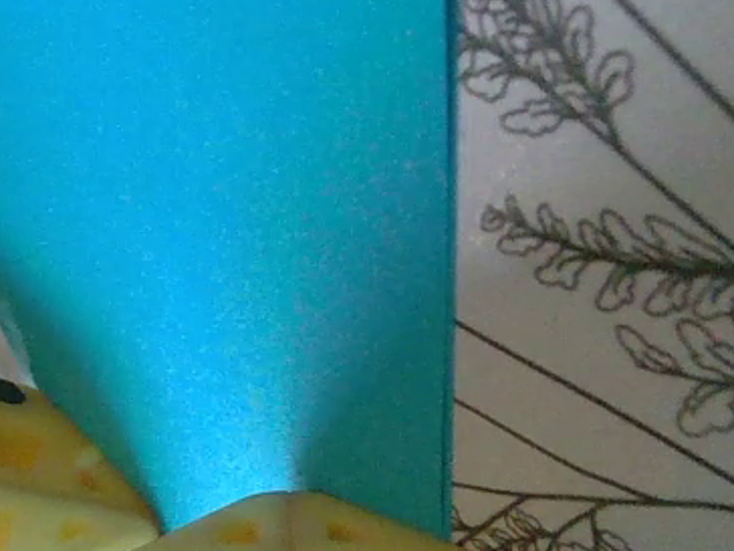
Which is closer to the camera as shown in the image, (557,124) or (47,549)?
(557,124)

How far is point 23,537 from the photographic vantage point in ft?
0.392

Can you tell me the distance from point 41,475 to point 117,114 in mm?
77

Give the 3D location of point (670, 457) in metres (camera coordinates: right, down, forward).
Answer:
(0.020, 0.012, 0.055)

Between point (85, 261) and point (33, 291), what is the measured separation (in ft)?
0.087

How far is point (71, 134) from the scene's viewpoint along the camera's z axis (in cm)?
9.1

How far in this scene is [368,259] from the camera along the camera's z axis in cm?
6.6

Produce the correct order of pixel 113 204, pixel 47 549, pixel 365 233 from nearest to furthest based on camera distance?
pixel 365 233, pixel 113 204, pixel 47 549

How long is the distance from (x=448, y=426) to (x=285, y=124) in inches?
1.16

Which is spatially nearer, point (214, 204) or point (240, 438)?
point (214, 204)

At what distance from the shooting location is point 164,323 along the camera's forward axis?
98mm

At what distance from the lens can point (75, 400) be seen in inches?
5.32

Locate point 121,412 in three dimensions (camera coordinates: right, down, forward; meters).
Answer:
(-0.038, 0.021, 0.122)

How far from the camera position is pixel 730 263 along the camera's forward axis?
1.81 inches

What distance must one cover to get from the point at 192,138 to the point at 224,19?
15mm

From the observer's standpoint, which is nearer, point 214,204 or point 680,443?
point 680,443

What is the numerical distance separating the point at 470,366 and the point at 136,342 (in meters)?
0.058

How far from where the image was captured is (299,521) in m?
0.081

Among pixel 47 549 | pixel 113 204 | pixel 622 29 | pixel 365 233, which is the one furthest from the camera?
pixel 47 549

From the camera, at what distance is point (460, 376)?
2.59 inches

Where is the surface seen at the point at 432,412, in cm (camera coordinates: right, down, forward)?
(0.6, 1.2, 7.0)

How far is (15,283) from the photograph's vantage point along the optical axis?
0.130 metres
